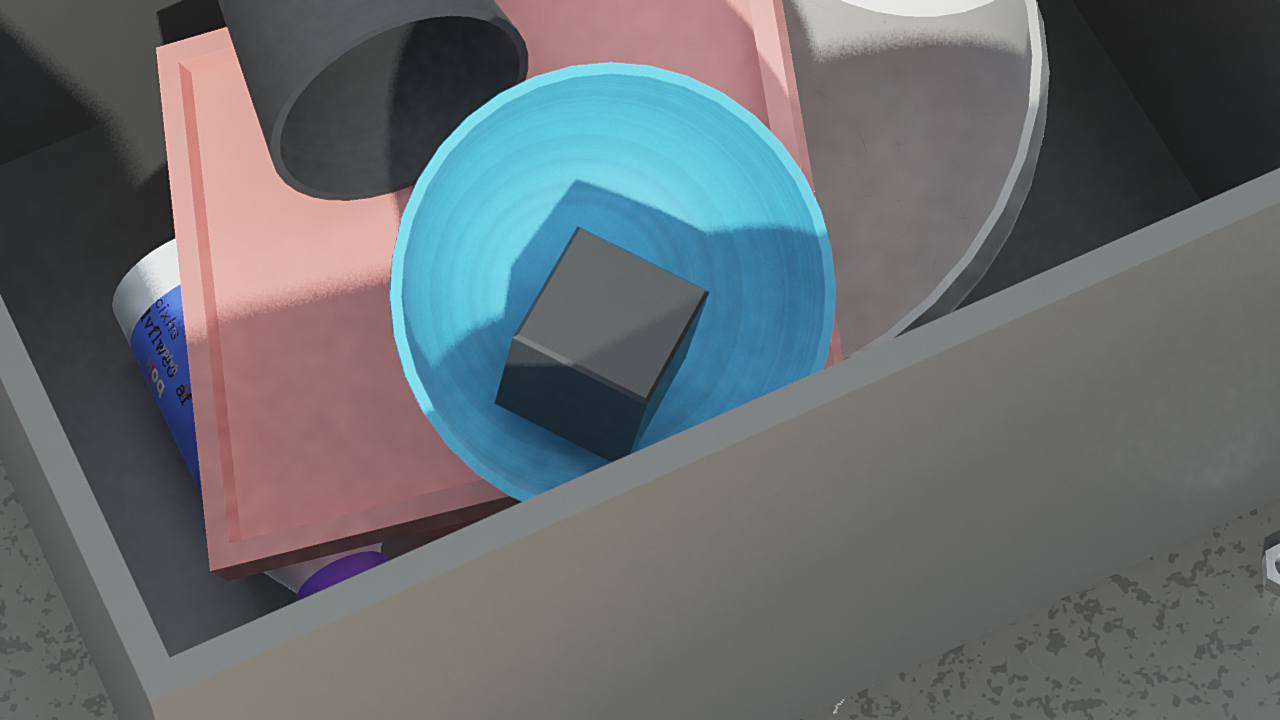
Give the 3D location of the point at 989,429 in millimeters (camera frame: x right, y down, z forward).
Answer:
(96, 19, 1016)

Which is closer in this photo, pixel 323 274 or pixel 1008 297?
pixel 1008 297

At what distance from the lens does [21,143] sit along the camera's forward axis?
4.027 feet

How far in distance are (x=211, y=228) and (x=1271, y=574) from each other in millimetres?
347

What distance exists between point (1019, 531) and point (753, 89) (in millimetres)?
153

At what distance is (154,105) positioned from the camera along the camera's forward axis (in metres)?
1.243

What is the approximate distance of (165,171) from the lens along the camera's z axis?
4.040 ft

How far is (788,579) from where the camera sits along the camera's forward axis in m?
1.041

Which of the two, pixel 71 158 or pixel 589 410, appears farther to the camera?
pixel 71 158

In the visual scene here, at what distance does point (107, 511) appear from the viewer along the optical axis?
117.5cm

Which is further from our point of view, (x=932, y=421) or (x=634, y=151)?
(x=634, y=151)

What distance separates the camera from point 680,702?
1.084 metres

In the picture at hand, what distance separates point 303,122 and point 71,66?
0.388 ft

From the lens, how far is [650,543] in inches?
38.33

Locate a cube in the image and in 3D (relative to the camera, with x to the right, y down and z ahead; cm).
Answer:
[600, 346], at (-1.1, -0.4, 101.5)

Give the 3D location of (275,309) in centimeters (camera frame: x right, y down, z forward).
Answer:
(-11.1, -1.5, 113.4)

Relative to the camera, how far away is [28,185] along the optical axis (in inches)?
48.38

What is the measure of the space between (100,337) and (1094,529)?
1.075 ft
